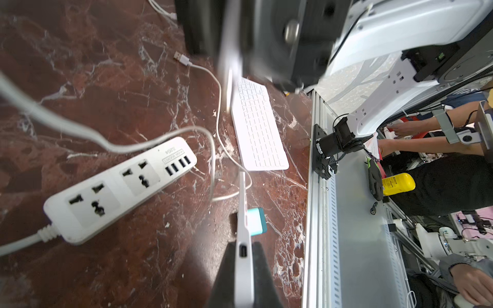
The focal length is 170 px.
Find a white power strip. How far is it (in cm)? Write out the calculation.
Pixel: (84, 208)
Edge pixels: (110, 168), (134, 207)
Span in pixels = √((134 - 110)² + (207 - 168)²) = 46 px
True span ≈ 5.0 cm
Depth = focal length × true span / span in pixels = 170 × 5.0 / 46 = 18.5 cm
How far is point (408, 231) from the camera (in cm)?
78.2
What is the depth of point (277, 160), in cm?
43.1
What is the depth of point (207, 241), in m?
0.26
